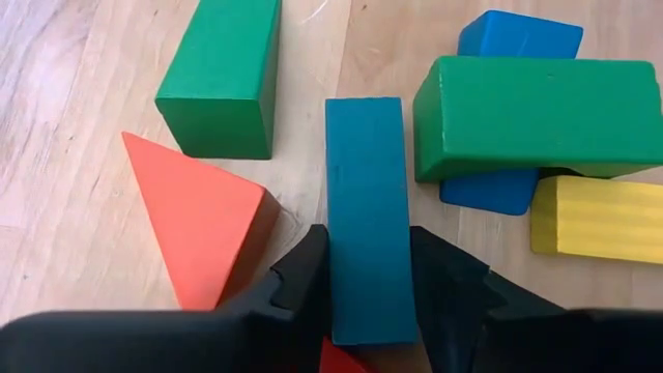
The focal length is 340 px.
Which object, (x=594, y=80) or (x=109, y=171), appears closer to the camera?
(x=594, y=80)

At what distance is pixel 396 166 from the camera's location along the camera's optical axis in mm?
98

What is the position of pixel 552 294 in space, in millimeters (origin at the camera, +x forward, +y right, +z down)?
(104, 68, 33)

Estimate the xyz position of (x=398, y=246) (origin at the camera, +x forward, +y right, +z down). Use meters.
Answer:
(0.093, 0.018, 0.016)

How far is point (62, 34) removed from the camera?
0.12 metres

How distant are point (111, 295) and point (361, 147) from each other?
0.09 meters

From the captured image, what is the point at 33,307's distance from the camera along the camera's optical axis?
101 millimetres

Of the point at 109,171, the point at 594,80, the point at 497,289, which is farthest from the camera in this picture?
the point at 109,171

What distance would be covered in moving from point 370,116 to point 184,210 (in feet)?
0.19

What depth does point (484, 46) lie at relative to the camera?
98 mm

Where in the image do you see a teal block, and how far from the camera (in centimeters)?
(369, 244), 9.4 centimeters

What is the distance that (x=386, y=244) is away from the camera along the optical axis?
9.4cm

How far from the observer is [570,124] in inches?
3.31

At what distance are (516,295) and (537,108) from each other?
0.05 m

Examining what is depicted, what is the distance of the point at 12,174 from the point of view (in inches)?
4.25

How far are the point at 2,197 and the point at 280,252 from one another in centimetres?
9.1

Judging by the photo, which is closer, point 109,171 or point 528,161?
point 528,161

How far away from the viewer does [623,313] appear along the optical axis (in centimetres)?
3.6
